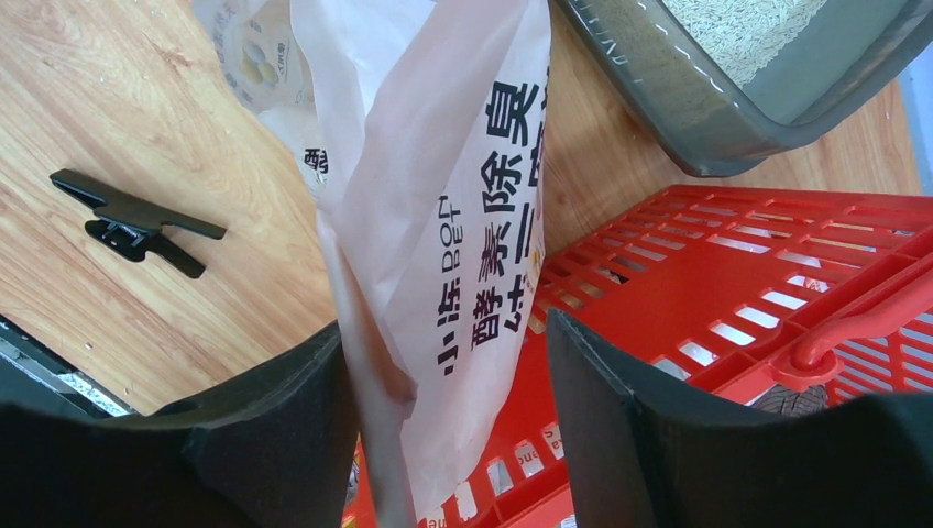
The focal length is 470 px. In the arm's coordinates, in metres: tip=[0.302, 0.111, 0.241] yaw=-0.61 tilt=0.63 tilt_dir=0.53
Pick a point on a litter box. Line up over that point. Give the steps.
Litter box: at (721, 125)
Spot straight below the gripper: (443, 318)
Offset right in the image ≈ 0.212 m
Offset up in the image ≈ 0.052 m
Image right, in the arm's axes = (cos(yaw), sin(yaw)) = (cos(-0.61), sin(-0.61)) = (0.820, -0.573)
Image up, in the arm's axes = (-sin(yaw), cos(yaw)) = (0.573, 0.820)
Move = offset right × image right + offset up × image up = 0.212 × (0.820, -0.573) + 0.052 × (0.573, 0.820) = (0.204, -0.079) m
Target = tip + move = (0.302, 0.111) + (0.204, -0.079) = (0.506, 0.032) m
Distance to move = √(0.204² + (-0.079)²) = 0.219 m
Already lined up (within 0.02 m)? 0.219 ≥ 0.02, so no
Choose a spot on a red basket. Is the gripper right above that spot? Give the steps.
Red basket: at (753, 286)
Spot straight below the gripper: (443, 318)
Offset right in the image ≈ 0.168 m
Offset up in the image ≈ -0.022 m, ignoring height (the point only appears above the landing spot because of the viewpoint)
Image right, in the arm's axes = (cos(yaw), sin(yaw)) = (cos(-0.61), sin(-0.61)) = (0.820, -0.573)
Image up, in the arm's axes = (-sin(yaw), cos(yaw)) = (0.573, 0.820)
Move = offset right × image right + offset up × image up = 0.168 × (0.820, -0.573) + (-0.022) × (0.573, 0.820) = (0.125, -0.114) m
Target = tip + move = (0.302, 0.111) + (0.125, -0.114) = (0.427, -0.003) m
Distance to move = √(0.125² + (-0.114)²) = 0.169 m
Lined up (within 0.02 m)? 0.169 ≥ 0.02, so no
